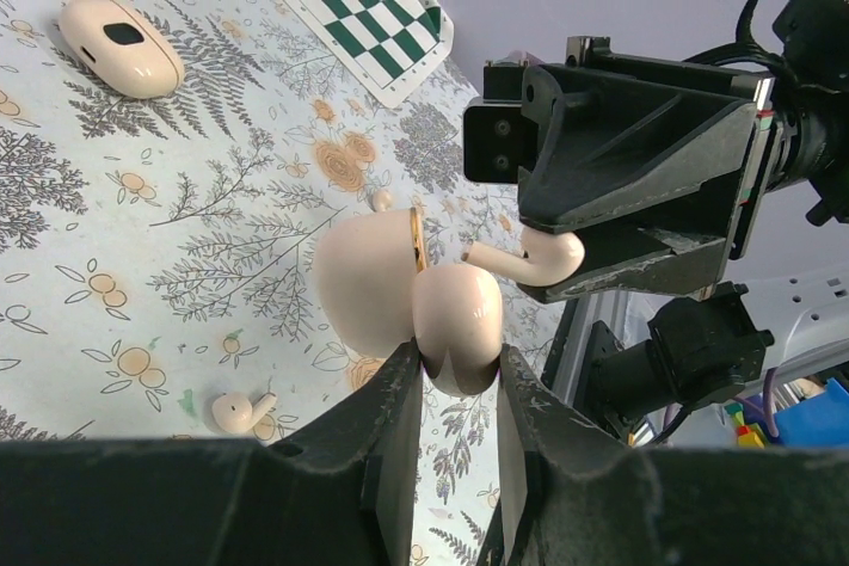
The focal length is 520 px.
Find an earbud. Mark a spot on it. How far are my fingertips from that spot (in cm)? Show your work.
Where the fingertips would meet: pixel (457, 356), depth ≈ 14.9 cm
Earbud: pixel (235, 414), depth ≈ 21.8 cm
Ahead = object depth − fingertip depth = 21.8 − 14.9 = 6.9 cm
Right of the fingertips ≈ -9.5 cm
Down from the fingertips ≈ 3.4 cm
Distance = √(ahead² + right² + down²) = √(6.9² + (-9.5)² + 3.4²) = 12.2 cm
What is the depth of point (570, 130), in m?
0.177
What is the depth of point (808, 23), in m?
0.198
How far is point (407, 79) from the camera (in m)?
0.538
